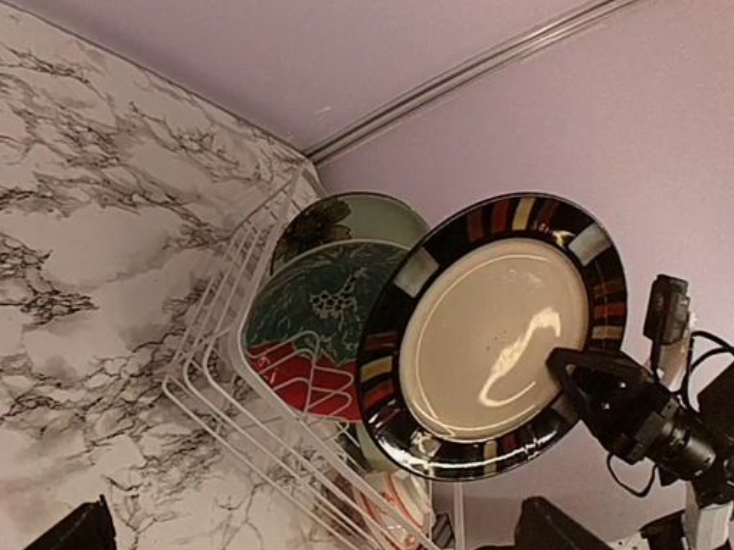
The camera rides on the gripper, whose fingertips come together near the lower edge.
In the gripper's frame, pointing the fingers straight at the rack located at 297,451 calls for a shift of 14 millimetres to the left and 291 millimetres down.
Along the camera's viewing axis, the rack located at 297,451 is 506 millimetres out.
